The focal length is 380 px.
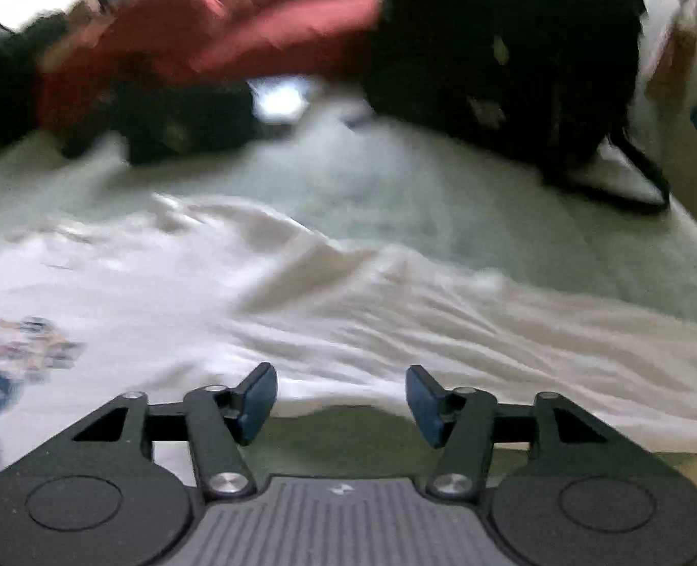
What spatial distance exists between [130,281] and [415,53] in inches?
15.61

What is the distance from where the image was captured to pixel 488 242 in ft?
0.903

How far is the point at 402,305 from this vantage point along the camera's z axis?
212mm

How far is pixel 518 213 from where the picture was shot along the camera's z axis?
0.987 ft

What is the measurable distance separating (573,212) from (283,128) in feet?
1.087

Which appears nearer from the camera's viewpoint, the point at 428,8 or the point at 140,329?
the point at 140,329

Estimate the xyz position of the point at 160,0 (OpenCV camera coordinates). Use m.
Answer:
(-0.369, -0.563, 0.532)

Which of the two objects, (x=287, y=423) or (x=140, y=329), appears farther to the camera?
(x=140, y=329)

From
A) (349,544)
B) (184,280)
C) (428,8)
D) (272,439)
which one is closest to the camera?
(349,544)

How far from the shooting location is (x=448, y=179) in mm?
344

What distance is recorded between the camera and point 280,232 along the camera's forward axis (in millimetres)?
261

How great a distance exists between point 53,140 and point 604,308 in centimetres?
99.6

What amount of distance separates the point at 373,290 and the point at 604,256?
19.9 centimetres

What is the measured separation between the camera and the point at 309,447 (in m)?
0.168

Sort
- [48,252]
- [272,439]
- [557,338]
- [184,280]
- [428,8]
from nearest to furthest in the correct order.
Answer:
[272,439] → [557,338] → [184,280] → [48,252] → [428,8]

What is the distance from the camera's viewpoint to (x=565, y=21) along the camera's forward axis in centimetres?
27.3

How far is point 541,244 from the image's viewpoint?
0.272 meters

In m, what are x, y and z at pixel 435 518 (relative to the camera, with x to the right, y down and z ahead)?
(0.013, 0.034, 0.047)

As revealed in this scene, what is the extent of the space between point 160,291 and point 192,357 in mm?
70

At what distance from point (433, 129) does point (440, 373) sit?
33.7cm

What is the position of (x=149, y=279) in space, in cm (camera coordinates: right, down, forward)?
(-14.2, -0.3, 24.6)

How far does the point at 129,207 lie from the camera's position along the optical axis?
346 mm

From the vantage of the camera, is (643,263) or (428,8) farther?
(428,8)
